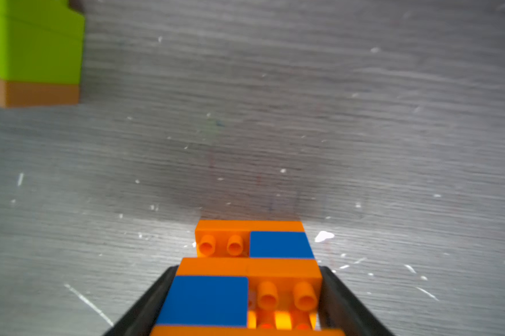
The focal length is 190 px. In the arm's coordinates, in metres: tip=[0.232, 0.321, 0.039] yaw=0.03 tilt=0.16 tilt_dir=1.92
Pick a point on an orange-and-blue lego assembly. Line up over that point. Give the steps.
Orange-and-blue lego assembly: pixel (254, 287)
Spot straight below the gripper: (255, 275)
Offset right in the picture ≈ 0.000 m
Offset up in the picture ≈ 0.004 m
Picture right, in the arm's axes = (cos(yaw), sin(yaw)) = (cos(0.03), sin(0.03)) = (1.000, 0.030)
Picture up, in the arm's axes = (-sin(yaw), cos(yaw)) = (-0.030, 1.000)
Move = offset right × picture right + offset up × picture up = 0.000 × (1.000, 0.030) + 0.004 × (-0.030, 1.000) = (0.000, 0.004) m
Goal = tip + move = (0.232, 0.321) + (0.000, 0.004) = (0.232, 0.325) m
Length of the move = √(0.000² + 0.004²) = 0.004 m
Lined up before the move (within 0.02 m)? 0.004 < 0.02, so yes
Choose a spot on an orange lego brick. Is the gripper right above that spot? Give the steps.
Orange lego brick: pixel (222, 237)
Spot straight below the gripper: (255, 275)
Offset right in the picture ≈ -0.020 m
Offset up in the picture ≈ 0.008 m
Picture right, in the arm's axes = (cos(yaw), sin(yaw)) = (cos(0.03), sin(0.03)) = (1.000, 0.030)
Picture up, in the arm's axes = (-sin(yaw), cos(yaw)) = (-0.030, 1.000)
Move = offset right × picture right + offset up × picture up = -0.020 × (1.000, 0.030) + 0.008 × (-0.030, 1.000) = (-0.020, 0.007) m
Goal = tip + move = (0.232, 0.321) + (-0.020, 0.007) = (0.212, 0.328) m
Length of the move = √((-0.020)² + 0.007²) = 0.021 m
Lined up (within 0.02 m)? 0.021 ≥ 0.02, so no
